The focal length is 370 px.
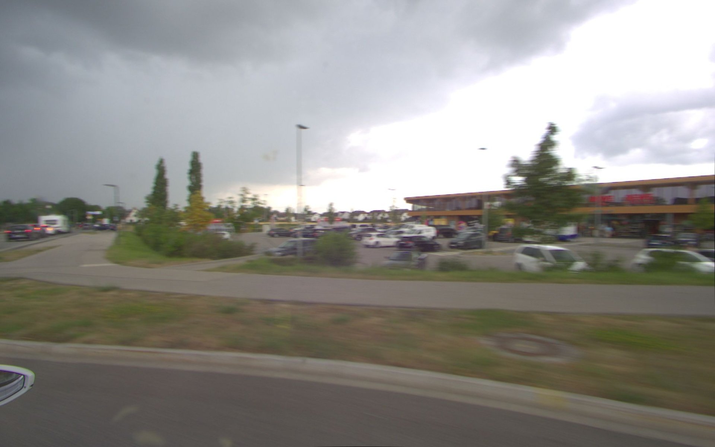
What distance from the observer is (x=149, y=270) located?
38.2 feet

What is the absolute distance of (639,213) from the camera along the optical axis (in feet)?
160

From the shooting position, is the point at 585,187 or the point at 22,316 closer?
the point at 22,316

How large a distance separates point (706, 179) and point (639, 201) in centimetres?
822

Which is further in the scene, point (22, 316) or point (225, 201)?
point (225, 201)

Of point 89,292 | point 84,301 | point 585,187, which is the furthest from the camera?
point 585,187

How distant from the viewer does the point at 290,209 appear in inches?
2563

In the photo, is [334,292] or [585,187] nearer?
[334,292]

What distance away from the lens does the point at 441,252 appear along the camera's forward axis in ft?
108

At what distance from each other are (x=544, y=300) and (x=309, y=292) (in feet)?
15.4

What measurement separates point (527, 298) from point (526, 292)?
0.67 metres

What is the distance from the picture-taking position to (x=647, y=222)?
55463 mm

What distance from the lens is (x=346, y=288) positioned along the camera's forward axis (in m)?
8.32

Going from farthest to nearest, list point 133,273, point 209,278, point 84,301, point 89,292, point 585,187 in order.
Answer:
1. point 585,187
2. point 133,273
3. point 209,278
4. point 89,292
5. point 84,301

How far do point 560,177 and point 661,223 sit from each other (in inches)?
2023

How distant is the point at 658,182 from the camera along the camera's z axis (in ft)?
170

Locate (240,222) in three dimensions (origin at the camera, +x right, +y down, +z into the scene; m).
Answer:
(-6.67, -0.41, 20.80)

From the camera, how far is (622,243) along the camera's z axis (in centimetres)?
4425

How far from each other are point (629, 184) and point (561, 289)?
196ft

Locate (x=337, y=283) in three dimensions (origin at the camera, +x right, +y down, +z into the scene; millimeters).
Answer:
(-492, 1267, 9030)

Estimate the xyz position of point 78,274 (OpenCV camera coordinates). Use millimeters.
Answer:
(-8168, 1242, 10691)

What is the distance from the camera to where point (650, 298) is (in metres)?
7.26

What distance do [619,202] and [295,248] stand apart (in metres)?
55.4
